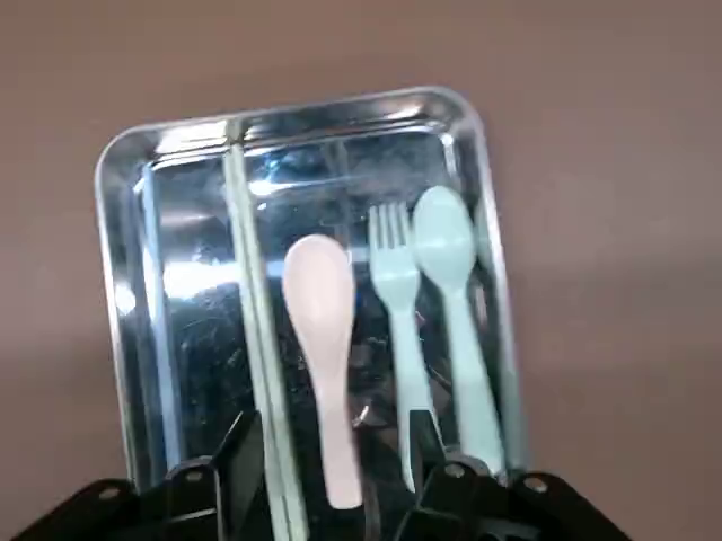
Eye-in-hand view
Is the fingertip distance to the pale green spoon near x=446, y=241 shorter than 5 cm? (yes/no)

no

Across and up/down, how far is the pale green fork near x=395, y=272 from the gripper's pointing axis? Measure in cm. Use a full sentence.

The in-plane displacement from the gripper axis to the pale green fork near x=395, y=272 amounts to 2.6 cm right and 4.4 cm up.

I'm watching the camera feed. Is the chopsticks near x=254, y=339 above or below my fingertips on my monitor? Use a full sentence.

In the picture, the chopsticks near x=254, y=339 is above the fingertips.

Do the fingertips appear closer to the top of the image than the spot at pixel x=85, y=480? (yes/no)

Yes.

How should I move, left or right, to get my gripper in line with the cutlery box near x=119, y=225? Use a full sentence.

Relative to my fingers, the cutlery box near x=119, y=225 is on my left.

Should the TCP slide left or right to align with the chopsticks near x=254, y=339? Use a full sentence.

To reach the chopsticks near x=254, y=339, the hand has to go left.

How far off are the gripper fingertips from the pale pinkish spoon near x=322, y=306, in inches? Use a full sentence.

The straight-line distance between the gripper tips and the pale pinkish spoon near x=322, y=306 is 3.7 in.

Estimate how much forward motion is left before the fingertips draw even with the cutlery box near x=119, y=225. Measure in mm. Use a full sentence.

Looking down the gripper's axis, the fingertips are behind the cutlery box near x=119, y=225 by 98 mm.

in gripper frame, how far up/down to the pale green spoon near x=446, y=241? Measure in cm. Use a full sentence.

The TCP, moving up or down in the gripper frame to center on the pale green spoon near x=446, y=241, needs to go 6.1 cm up.

